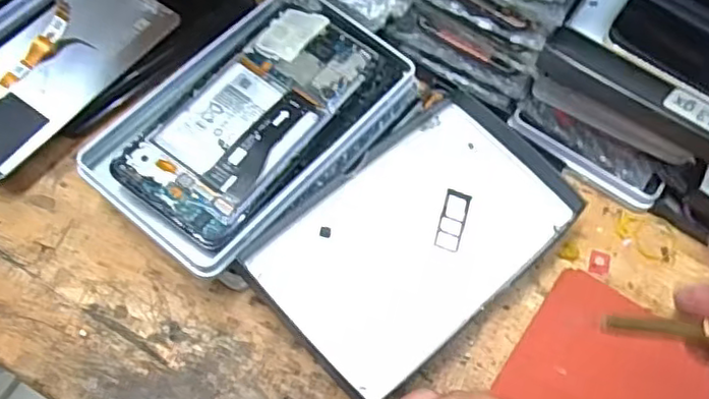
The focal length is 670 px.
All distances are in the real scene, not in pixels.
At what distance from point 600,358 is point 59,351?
288 millimetres

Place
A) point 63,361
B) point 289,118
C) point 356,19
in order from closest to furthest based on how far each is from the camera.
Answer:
point 63,361 → point 289,118 → point 356,19

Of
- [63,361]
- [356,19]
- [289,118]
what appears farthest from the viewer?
[356,19]

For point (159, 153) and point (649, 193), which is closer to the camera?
point (159, 153)

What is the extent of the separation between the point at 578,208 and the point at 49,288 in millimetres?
298

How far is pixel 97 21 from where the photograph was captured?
1.346ft

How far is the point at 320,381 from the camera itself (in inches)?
13.68

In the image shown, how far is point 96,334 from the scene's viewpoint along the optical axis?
0.342 meters

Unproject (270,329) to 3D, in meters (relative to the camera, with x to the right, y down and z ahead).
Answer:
(-0.047, 0.071, 0.358)

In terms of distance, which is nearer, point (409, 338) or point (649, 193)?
point (409, 338)

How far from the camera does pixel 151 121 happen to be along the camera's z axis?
36.2 cm

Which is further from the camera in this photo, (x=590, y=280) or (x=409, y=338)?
(x=590, y=280)

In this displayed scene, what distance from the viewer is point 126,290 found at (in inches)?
14.03

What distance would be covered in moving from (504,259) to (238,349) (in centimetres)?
15.4

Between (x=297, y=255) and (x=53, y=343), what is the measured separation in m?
0.137

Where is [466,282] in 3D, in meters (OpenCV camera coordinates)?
(0.060, 0.046, 0.366)

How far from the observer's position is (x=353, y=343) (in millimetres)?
336

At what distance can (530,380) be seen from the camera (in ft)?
1.185

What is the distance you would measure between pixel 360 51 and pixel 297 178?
89 mm

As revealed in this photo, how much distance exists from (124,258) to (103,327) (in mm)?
42

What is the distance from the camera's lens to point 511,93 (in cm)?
42.4

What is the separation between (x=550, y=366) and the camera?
0.365 m

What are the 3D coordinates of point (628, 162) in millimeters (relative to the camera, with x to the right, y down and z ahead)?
(162, -21, 420)
